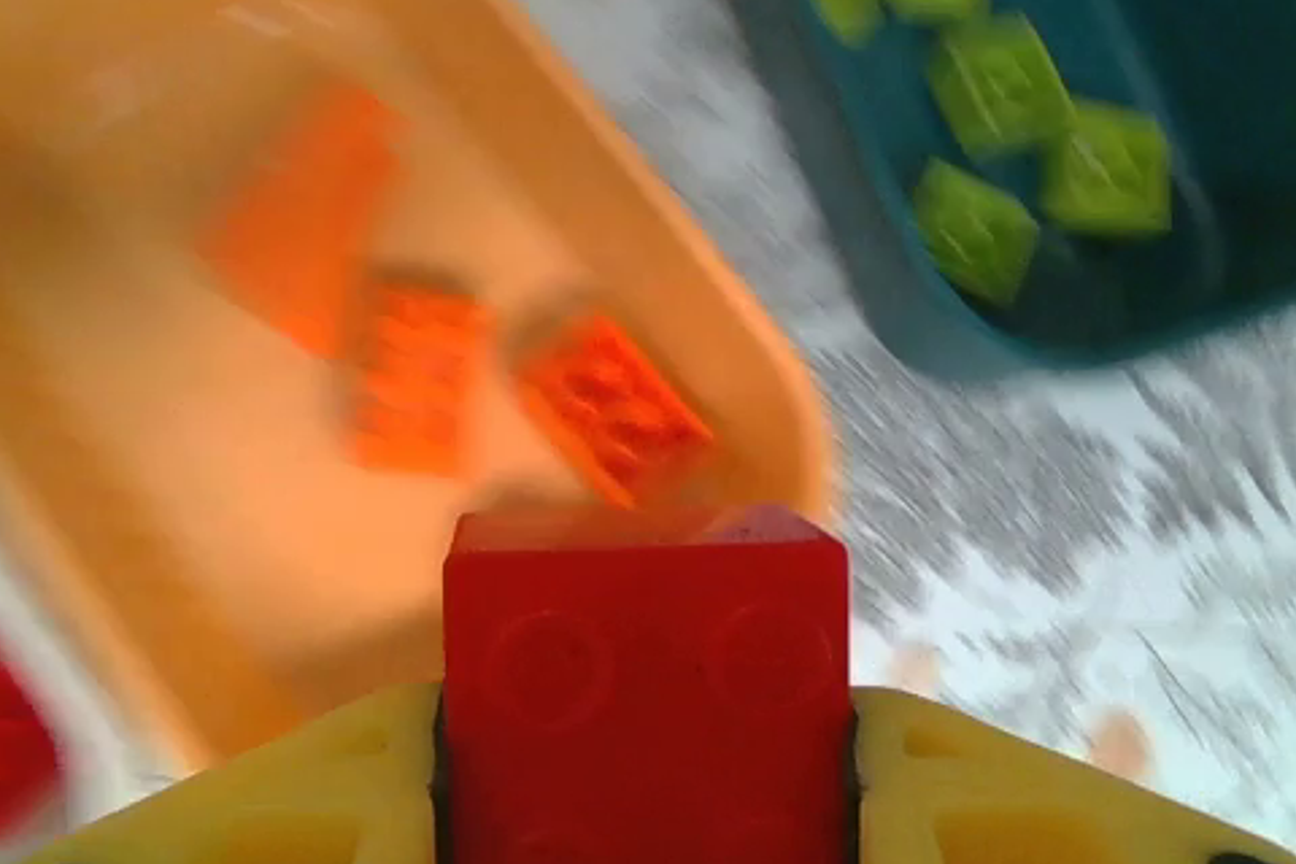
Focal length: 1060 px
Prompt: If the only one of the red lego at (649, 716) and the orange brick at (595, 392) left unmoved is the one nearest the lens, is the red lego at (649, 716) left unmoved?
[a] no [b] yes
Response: b

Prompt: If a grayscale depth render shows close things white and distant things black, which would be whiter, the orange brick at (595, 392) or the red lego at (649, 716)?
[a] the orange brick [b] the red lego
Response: b

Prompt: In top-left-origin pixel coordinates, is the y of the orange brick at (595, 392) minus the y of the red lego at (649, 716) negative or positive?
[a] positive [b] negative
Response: b

